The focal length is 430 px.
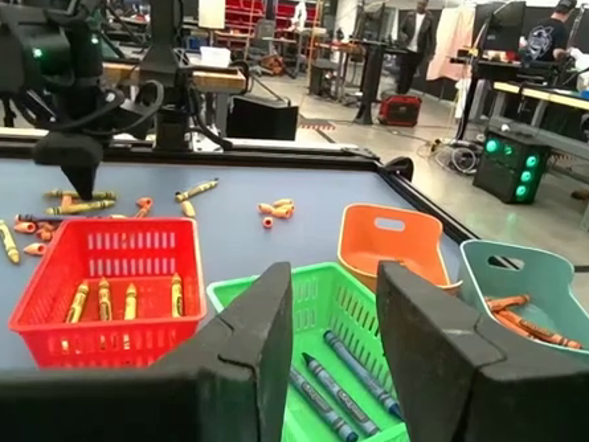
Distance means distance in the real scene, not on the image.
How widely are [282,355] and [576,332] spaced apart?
0.373 m

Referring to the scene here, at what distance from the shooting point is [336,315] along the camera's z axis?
1.128ft

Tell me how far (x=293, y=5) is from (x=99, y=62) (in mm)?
4896

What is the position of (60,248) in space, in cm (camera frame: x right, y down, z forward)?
(-18.6, 2.2, 33.7)

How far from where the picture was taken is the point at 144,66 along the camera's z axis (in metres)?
0.634

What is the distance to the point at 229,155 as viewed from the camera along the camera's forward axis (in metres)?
0.745

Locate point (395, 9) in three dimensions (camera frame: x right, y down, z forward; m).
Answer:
(1.160, -2.433, 4.920)

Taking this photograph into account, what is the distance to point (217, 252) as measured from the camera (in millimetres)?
464

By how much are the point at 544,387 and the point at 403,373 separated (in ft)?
0.141

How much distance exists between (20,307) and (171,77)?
46.3cm

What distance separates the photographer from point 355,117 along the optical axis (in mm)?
5238

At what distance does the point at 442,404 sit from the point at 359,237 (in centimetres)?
41.3

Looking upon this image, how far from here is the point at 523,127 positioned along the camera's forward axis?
11.929 feet

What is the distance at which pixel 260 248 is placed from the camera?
1.587 feet

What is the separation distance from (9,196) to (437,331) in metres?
0.604

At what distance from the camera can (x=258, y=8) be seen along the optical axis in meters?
4.694

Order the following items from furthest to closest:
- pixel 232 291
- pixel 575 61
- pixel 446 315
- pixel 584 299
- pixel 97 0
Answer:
pixel 575 61, pixel 584 299, pixel 97 0, pixel 232 291, pixel 446 315

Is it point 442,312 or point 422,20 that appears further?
point 422,20

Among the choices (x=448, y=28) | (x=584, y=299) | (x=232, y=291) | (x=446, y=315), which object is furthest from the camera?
(x=448, y=28)

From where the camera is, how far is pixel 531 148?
3426 millimetres

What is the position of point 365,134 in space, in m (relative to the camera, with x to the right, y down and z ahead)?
(0.832, -1.009, 5.004)

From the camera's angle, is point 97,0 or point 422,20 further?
point 422,20

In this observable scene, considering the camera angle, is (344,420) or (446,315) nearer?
(446,315)
